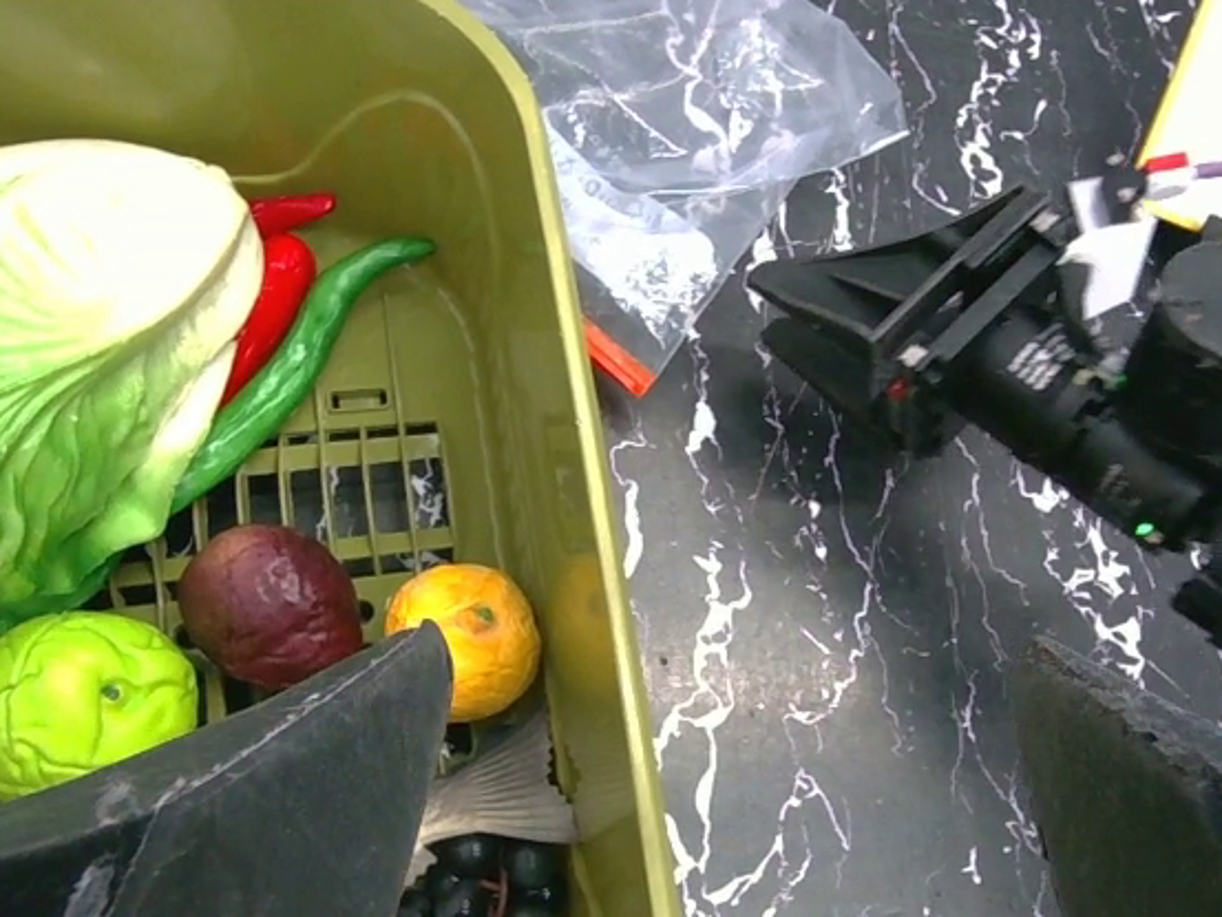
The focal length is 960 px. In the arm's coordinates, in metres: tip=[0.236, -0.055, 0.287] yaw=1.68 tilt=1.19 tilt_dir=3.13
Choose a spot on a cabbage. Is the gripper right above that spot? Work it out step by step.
Cabbage: at (43, 275)
Going straight down, the gripper lands at: (594, 727)
Error right in the picture ~ -0.170 m
Error up in the picture ~ 0.127 m
Picture right, in the arm's axes = (cos(yaw), sin(yaw)) = (cos(1.68), sin(1.68)) = (-0.109, 0.994)
Picture up, in the arm's axes = (-sin(yaw), cos(yaw)) = (-0.994, -0.109)
Move = error right * picture right + error up * picture up = -0.170 * (-0.109, 0.994) + 0.127 * (-0.994, -0.109) = (-0.108, -0.183) m
Goal = tip + move = (0.236, -0.055) + (-0.108, -0.183) = (0.128, -0.238) m
Length of the move = sqrt((-0.108)**2 + (-0.183)**2) = 0.212 m
Lined up (within 0.02 m)? 0.212 >= 0.02, so no
